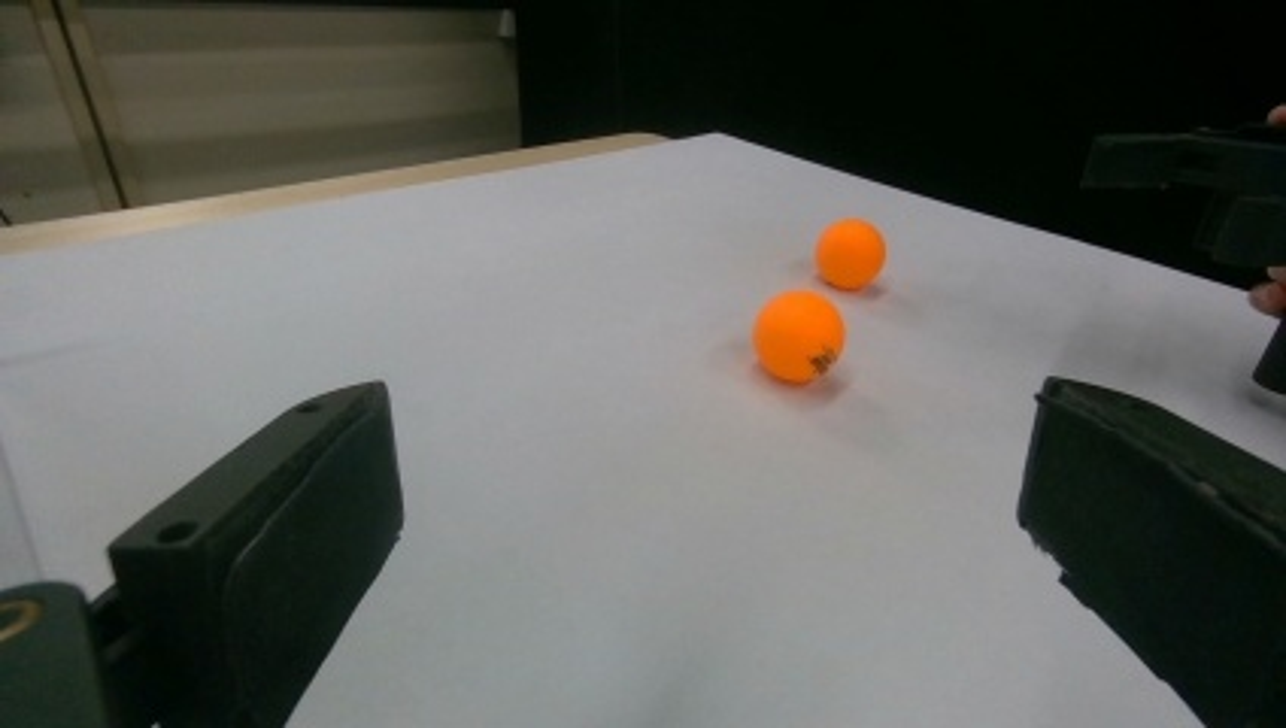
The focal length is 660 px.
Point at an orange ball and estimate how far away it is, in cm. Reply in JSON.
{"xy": [802, 323], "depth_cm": 27.7}
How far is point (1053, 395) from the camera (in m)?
0.079
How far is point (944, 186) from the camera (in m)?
0.894
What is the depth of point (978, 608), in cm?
20.2
